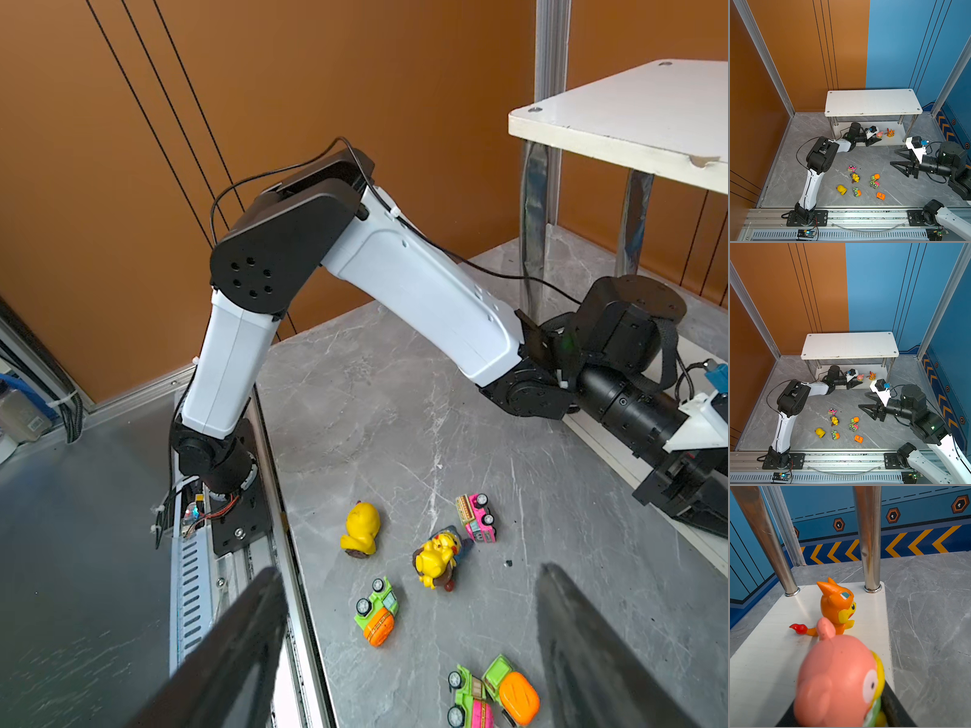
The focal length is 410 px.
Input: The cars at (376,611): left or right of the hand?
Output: left
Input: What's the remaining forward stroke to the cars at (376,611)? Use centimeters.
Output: around 18.6 centimetres
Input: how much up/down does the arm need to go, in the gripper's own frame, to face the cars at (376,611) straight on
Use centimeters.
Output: down by 30.1 centimetres
